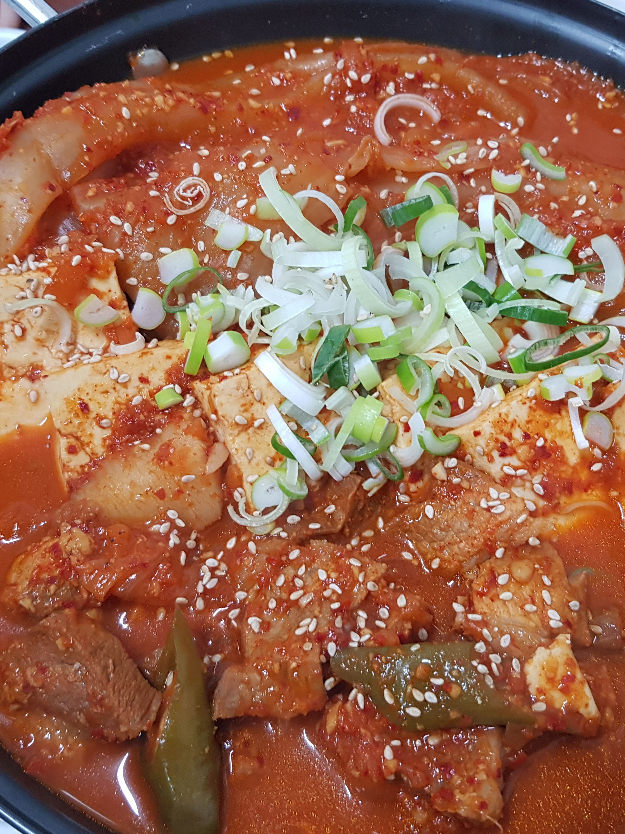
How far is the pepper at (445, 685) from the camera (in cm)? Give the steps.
Edges: (331, 658), (534, 722)
Physical size ≈ 4.6 cm
Size in the image = sqrt((534 - 331)^2 + (722 - 658)^2) = 213 px
Focal length ≈ 940 px
Depth = focal length * physical size / size in the image = 940 * 4.6 / 213 = 20.3 cm
